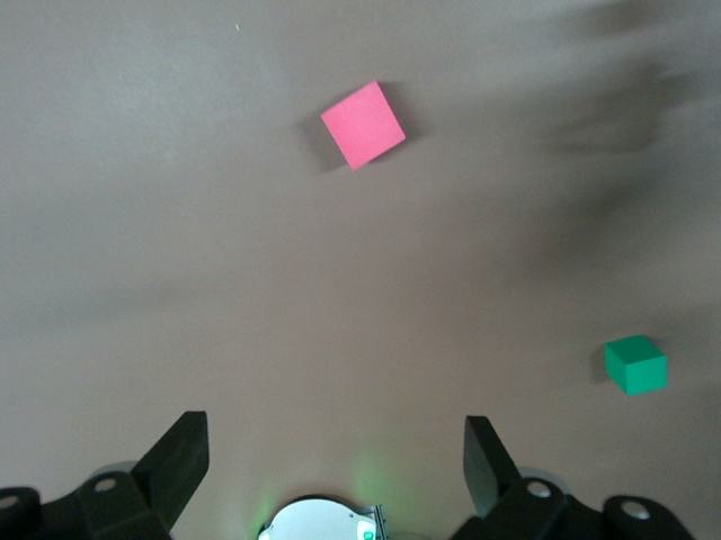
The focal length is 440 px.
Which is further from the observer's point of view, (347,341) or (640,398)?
(640,398)

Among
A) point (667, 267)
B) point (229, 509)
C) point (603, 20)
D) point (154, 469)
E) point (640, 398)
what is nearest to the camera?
point (154, 469)

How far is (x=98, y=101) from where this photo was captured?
0.446 meters

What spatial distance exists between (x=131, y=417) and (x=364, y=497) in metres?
0.363

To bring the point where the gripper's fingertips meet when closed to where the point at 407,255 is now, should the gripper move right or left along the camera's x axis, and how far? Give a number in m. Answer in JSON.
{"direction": "right", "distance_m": 0.062}

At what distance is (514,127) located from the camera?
46.6 cm

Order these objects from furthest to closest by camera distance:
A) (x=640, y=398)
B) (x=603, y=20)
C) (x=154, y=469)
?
(x=640, y=398), (x=603, y=20), (x=154, y=469)

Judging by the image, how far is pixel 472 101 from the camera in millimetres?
455

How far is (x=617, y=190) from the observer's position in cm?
49.6

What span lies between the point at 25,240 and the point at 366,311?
407 mm

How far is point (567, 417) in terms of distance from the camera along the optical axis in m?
0.623

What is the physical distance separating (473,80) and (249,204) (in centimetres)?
27.4

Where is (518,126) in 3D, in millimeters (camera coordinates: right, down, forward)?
(166, -159, 466)

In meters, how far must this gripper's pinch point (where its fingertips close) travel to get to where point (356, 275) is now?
0.369

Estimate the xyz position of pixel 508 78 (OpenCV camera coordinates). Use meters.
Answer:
(0.149, -0.203, 0.447)

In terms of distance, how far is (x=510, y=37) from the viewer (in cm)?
43.2

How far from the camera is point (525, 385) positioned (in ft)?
1.963

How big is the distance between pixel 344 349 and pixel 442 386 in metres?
0.146

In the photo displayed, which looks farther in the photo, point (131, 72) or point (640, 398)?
point (640, 398)

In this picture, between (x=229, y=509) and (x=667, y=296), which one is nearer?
(x=667, y=296)

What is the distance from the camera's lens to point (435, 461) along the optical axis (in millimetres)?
649

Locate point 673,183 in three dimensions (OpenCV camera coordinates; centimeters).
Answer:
(35.3, -10.4, 49.4)

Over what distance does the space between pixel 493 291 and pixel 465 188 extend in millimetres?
138

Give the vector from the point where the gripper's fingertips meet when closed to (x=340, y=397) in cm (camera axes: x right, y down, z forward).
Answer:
(-2.1, 10.6, 43.3)

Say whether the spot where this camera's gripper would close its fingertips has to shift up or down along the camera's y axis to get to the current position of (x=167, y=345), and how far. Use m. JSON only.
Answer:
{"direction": "down", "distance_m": 0.029}

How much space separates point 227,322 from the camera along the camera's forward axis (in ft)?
1.800

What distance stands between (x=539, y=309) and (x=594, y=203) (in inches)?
5.69
